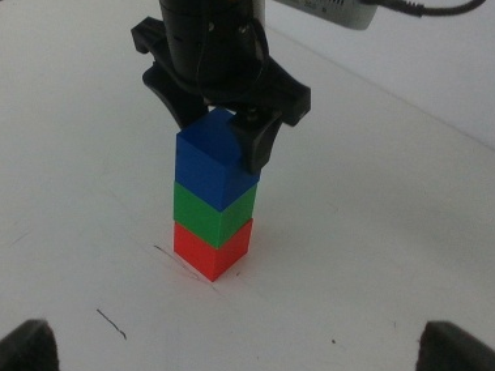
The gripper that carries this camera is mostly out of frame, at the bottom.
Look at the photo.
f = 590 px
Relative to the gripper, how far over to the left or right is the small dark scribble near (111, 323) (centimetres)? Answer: Something like 8.8 cm left.
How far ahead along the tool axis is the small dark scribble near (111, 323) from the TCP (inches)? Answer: The small dark scribble near (111, 323) is 13.1 in ahead.
